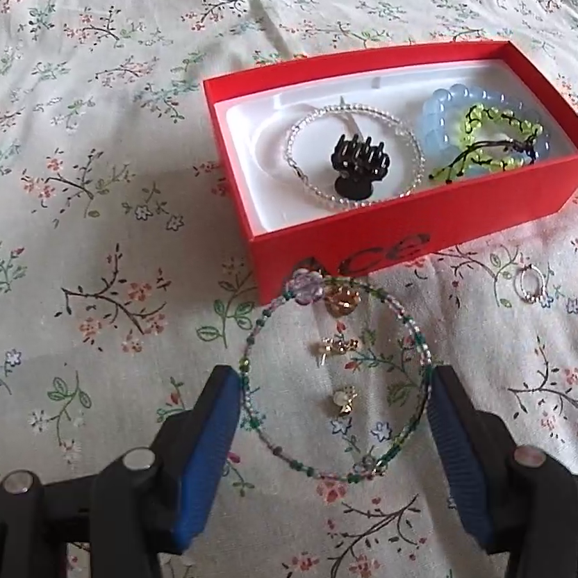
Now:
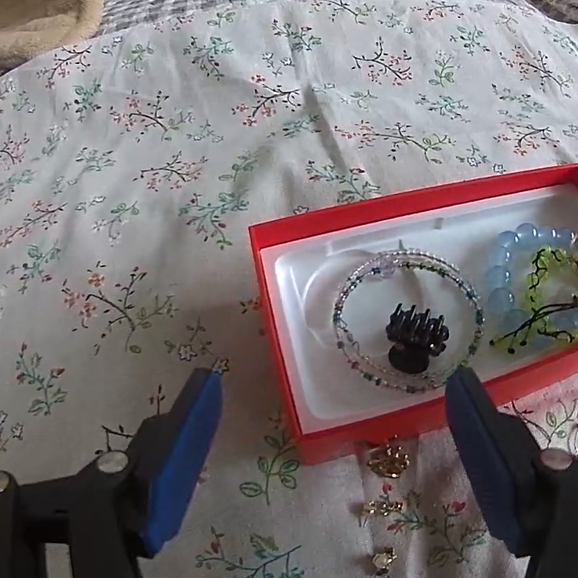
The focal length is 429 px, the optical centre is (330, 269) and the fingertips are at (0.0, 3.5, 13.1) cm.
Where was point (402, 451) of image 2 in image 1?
[352, 289]
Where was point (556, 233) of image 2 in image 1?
[487, 95]
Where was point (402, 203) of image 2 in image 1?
[344, 63]
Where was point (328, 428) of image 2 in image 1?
[280, 230]
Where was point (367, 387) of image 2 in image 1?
[316, 211]
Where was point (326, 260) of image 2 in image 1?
[274, 113]
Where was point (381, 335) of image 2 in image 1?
[327, 166]
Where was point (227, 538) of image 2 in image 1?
[186, 387]
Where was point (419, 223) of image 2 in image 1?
[360, 82]
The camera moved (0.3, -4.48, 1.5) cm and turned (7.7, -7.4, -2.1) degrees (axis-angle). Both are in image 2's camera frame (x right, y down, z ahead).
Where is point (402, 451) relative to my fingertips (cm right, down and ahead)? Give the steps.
Same point in image 1: (352, 289)
Lens distortion: too large to triangulate
Depth by eye ≈ 17.8 cm
Right of the camera ≈ 3.2 cm
Down from the camera ≈ 8.2 cm
Offset = (right, down, depth) - fingertips = (3.2, 8.2, 17.8) - (0.0, 3.5, 13.1) = (3.2, 4.7, 4.7) cm
Is that point where the fingertips would close? no
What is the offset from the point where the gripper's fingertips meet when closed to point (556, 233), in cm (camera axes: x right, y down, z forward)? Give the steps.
Same point in image 1: (487, 95)
Lens distortion: too large to triangulate
Depth by eye ≈ 18.8 cm
Right of the camera ≈ 11.0 cm
Down from the camera ≈ -1.8 cm
Offset = (right, down, depth) - fingertips = (11.0, -1.8, 18.8) - (0.0, 3.5, 13.1) = (11.0, -5.3, 5.7) cm
Is that point where the fingertips would close? no
